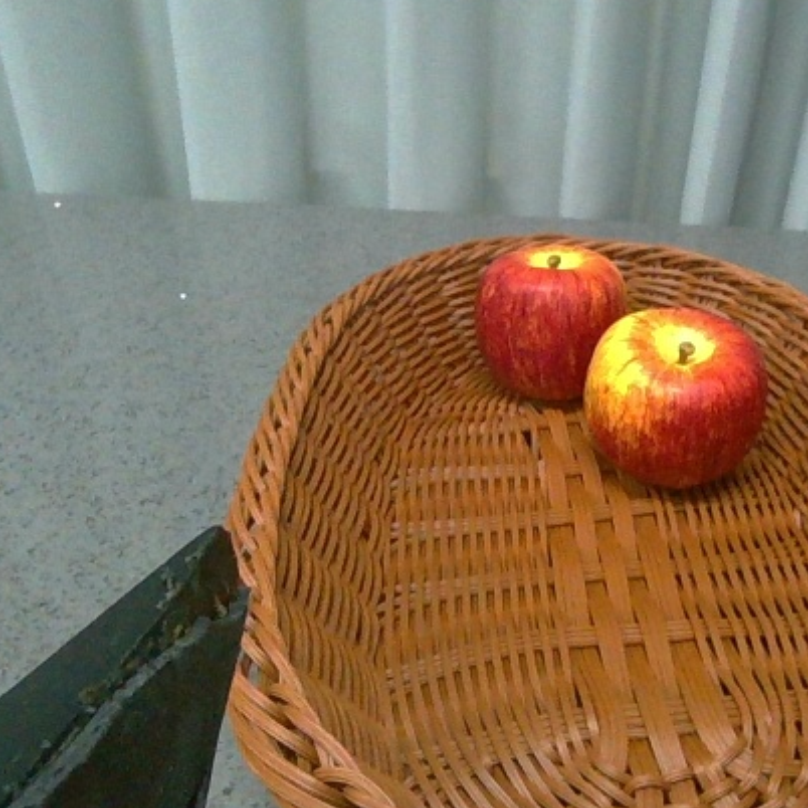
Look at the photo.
Tell me the distance from the camera to the basket. (in centimeters) Digits only.
26.1
how wide the apple at (676, 386) is, in centimeters? Digits only.
6.7
How far is the apple at (676, 386) to the basket at (507, 638), in centimeters? Digits only.
10.7
What distance is the apple at (676, 386) from the camera at, in centimeters? Digits only.
29.2
